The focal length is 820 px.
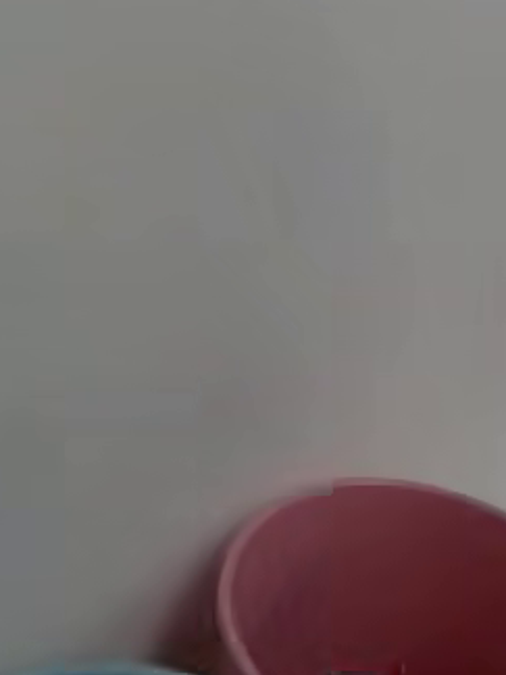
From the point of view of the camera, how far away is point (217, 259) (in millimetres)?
309

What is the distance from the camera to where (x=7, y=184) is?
0.23 m

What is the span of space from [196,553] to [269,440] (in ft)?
0.19

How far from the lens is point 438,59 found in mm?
370

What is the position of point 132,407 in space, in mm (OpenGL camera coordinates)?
(-43, -24, -304)

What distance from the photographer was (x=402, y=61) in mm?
350

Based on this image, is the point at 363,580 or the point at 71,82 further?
the point at 363,580

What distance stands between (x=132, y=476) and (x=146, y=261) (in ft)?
0.28

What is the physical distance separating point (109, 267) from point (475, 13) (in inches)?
9.10

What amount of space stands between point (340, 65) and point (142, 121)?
101 mm

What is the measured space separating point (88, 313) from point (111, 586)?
11.8 cm

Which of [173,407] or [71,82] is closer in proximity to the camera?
[71,82]

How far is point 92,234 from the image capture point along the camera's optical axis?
0.861ft

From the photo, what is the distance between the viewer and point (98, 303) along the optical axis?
0.900ft

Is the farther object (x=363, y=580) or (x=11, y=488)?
(x=363, y=580)

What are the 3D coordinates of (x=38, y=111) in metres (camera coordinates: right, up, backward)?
(-0.062, 0.065, -0.232)

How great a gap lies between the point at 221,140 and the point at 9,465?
0.13m

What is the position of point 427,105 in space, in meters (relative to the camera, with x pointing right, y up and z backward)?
(0.083, 0.110, -0.375)

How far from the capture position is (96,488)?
0.30 meters

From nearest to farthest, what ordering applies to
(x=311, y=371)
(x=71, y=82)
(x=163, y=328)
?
(x=71, y=82)
(x=163, y=328)
(x=311, y=371)

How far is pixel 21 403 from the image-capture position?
0.875 ft

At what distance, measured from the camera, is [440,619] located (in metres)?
0.42

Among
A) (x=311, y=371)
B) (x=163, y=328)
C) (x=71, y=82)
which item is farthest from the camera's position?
(x=311, y=371)
